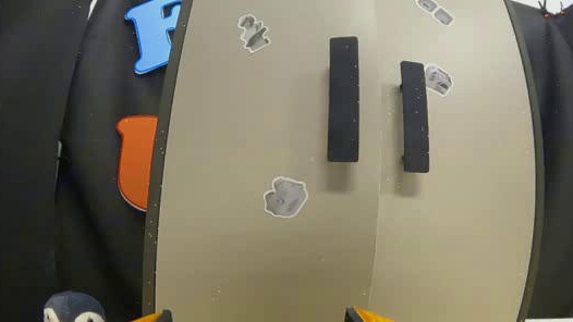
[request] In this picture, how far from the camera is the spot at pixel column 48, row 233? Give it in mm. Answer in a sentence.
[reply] The spot at pixel column 48, row 233 lies at roughly 766 millimeters from the camera.
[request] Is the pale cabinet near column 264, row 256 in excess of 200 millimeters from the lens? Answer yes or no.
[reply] Yes.
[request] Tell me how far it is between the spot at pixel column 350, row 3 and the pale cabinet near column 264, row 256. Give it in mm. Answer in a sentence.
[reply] The distance separating the spot at pixel column 350, row 3 and the pale cabinet near column 264, row 256 is roughly 352 millimeters.
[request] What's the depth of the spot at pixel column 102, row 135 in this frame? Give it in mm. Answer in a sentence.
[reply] The image puts the spot at pixel column 102, row 135 at a depth of 885 millimeters.
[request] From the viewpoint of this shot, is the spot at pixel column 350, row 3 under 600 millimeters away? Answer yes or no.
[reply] Yes.
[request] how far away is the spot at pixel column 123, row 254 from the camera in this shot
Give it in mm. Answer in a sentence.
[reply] From where the picture was taken, the spot at pixel column 123, row 254 is about 845 millimeters away.
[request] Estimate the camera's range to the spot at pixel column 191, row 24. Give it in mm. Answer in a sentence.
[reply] The camera sees the spot at pixel column 191, row 24 at a depth of 426 millimeters.
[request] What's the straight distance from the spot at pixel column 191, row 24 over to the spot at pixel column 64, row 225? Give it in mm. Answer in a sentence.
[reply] Going straight from the spot at pixel column 191, row 24 to the spot at pixel column 64, row 225 covers 751 millimeters.
